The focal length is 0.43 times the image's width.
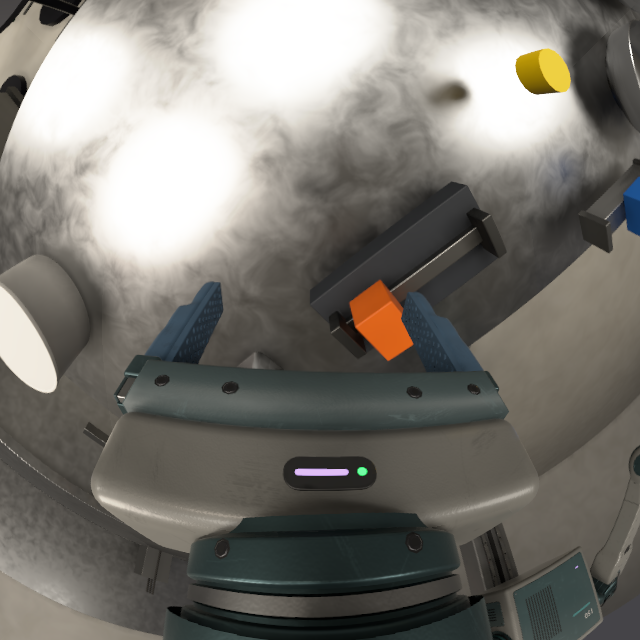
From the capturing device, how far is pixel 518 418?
2.052 metres

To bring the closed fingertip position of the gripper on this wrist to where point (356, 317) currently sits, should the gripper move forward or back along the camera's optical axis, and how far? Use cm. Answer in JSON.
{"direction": "forward", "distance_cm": 15.1}

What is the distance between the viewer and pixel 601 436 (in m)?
2.794

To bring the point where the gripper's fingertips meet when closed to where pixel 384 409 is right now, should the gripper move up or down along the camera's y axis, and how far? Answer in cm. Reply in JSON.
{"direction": "down", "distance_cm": 3.4}

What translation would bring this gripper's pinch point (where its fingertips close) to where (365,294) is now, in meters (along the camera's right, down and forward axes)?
(0.059, -0.020, 0.171)

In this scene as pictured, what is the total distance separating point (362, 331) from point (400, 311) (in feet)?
0.157

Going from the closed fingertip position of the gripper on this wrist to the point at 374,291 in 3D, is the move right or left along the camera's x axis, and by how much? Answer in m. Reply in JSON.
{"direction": "right", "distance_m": 0.068}

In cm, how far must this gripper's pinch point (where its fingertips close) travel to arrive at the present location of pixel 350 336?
19.3

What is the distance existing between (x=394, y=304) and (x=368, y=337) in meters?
0.049

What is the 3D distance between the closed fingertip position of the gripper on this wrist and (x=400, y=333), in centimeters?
17.8

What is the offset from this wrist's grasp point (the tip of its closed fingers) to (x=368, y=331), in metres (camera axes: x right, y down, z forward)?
(0.058, 0.024, 0.144)

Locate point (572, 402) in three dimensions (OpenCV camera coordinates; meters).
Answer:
(2.796, 0.913, 2.072)

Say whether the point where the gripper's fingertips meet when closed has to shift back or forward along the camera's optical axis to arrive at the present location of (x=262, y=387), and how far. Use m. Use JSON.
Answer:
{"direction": "back", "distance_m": 0.092}

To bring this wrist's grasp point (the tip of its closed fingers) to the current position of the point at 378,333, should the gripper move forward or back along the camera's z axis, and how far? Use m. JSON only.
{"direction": "forward", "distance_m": 0.146}

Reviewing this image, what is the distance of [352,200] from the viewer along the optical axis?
0.355 m

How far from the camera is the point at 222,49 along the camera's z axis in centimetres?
22.5

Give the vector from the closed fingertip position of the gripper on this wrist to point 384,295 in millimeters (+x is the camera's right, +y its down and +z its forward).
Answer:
(75, -16, 140)

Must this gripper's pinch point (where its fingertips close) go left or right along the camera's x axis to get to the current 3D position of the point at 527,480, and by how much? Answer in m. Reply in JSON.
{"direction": "right", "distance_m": 0.053}

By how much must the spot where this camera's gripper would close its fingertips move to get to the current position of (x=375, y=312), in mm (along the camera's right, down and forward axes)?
(63, 3, 132)

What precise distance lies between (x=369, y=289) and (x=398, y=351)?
0.084m
